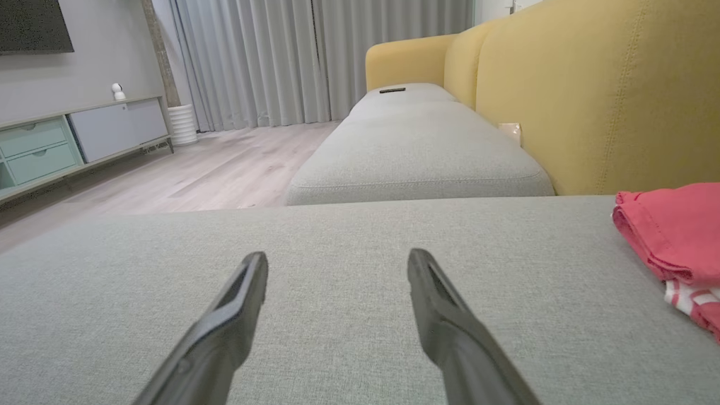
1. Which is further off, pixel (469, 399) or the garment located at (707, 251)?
the garment located at (707, 251)
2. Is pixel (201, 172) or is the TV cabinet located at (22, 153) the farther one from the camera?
pixel (201, 172)
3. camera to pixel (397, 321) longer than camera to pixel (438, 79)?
no
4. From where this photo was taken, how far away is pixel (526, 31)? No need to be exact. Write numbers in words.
nine hundred seventy-three millimetres
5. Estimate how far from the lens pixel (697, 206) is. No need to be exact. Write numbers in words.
two hundred ninety-eight millimetres
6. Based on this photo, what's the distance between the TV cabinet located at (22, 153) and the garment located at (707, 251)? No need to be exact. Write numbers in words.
two thousand five hundred eighty-nine millimetres
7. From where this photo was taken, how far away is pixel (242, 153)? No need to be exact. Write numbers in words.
two thousand seven hundred seventy-three millimetres
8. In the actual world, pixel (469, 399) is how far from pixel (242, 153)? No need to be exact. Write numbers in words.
two thousand nine hundred seven millimetres
